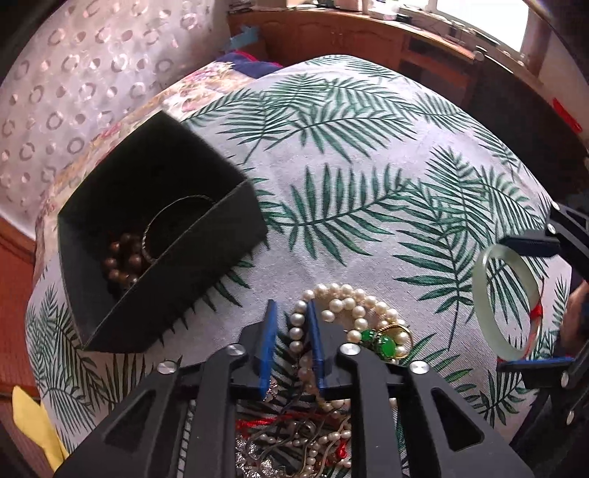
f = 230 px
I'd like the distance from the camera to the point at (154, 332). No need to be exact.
approx. 12 centimetres
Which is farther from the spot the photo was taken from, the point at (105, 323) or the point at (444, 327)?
the point at (444, 327)
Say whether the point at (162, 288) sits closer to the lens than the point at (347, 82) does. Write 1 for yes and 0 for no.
1
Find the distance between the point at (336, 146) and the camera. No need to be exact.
approx. 18 centimetres
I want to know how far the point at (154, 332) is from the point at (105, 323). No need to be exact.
approx. 5 centimetres
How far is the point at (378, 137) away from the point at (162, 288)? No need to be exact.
approx. 21 centimetres
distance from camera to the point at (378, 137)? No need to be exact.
approx. 18 centimetres
